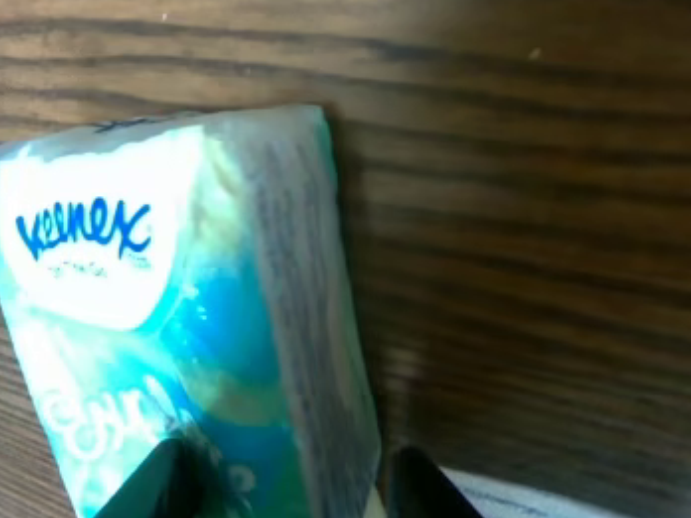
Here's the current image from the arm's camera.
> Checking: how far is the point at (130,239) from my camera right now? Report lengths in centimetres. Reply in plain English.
Along the camera's viewing axis, the point at (130,239) is 7.7 centimetres out.
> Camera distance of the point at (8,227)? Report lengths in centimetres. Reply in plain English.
From where the picture was taken, the point at (8,227) is about 8.7 centimetres away.
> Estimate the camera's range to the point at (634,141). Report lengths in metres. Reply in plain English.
The point at (634,141) lies at roughly 0.079 metres from the camera.
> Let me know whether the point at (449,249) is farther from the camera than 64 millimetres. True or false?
true
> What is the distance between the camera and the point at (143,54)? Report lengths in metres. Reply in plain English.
The point at (143,54) sits 0.105 metres from the camera.
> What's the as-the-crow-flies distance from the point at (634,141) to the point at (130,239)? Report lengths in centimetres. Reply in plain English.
The segment joining the point at (634,141) and the point at (130,239) has a length of 6.2 centimetres.
